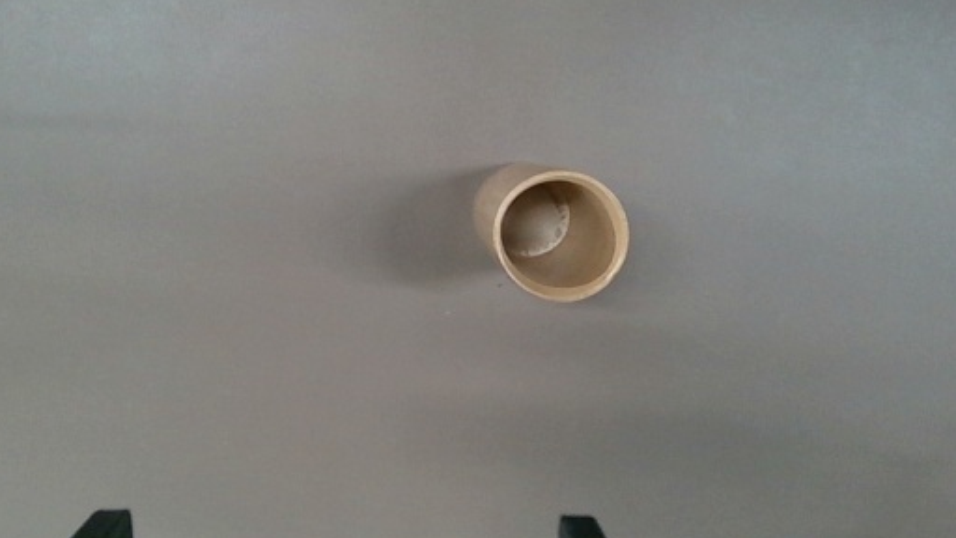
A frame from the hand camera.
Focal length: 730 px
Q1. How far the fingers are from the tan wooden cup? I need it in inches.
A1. 16.1 in

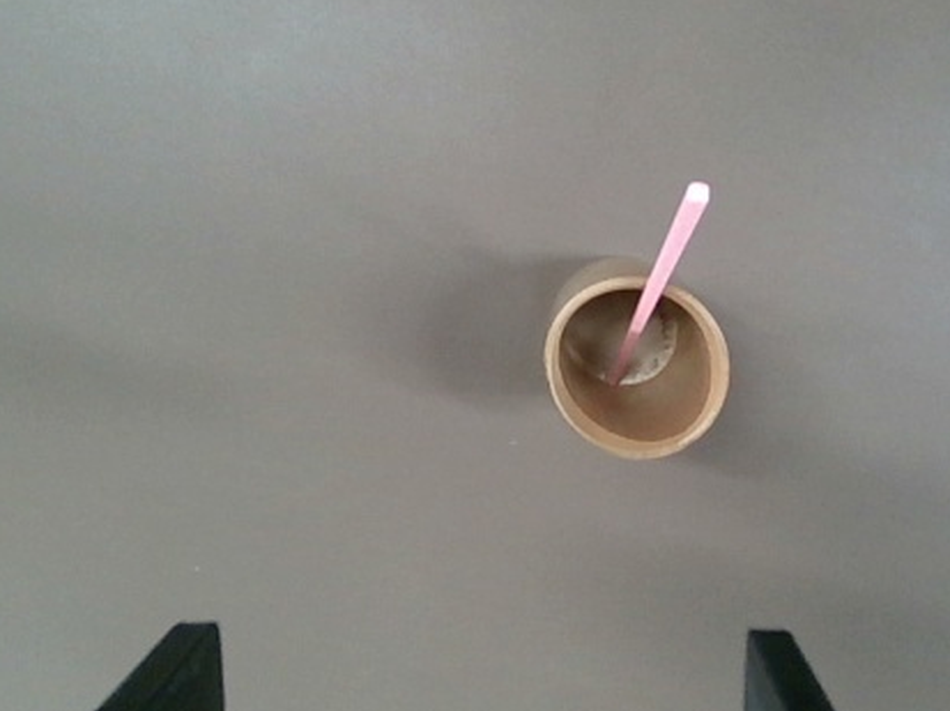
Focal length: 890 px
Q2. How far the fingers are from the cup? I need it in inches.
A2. 11.7 in

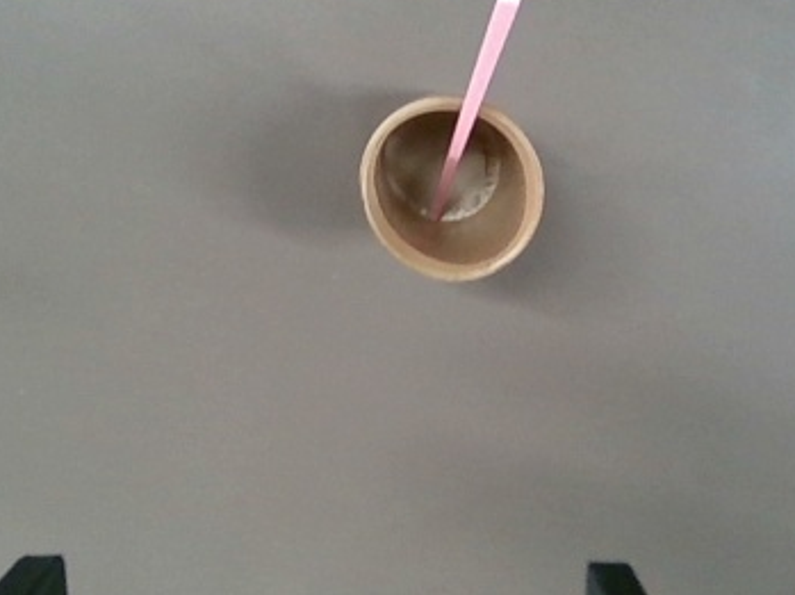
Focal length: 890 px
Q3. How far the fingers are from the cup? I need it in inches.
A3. 11.0 in

